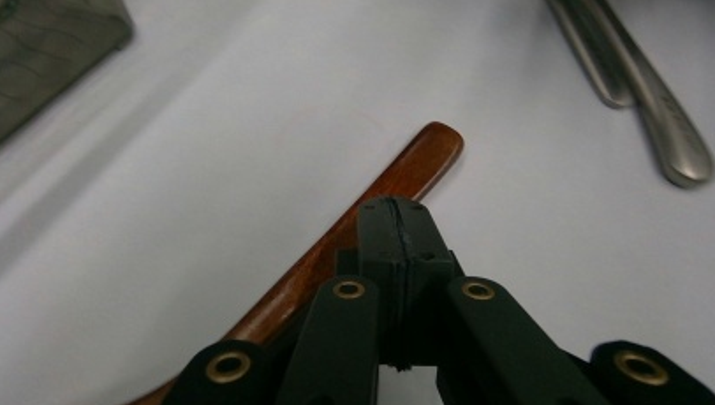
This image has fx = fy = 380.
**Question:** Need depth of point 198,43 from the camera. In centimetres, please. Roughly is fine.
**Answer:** About 15cm.

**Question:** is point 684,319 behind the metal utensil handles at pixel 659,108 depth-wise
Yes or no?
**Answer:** No.

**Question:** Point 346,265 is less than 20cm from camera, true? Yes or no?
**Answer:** Yes.

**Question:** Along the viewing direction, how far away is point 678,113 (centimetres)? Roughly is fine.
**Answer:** About 15cm.

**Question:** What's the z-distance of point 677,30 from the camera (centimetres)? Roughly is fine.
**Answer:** About 19cm.

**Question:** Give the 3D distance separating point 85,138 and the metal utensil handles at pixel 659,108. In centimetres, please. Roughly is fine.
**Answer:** About 21cm.

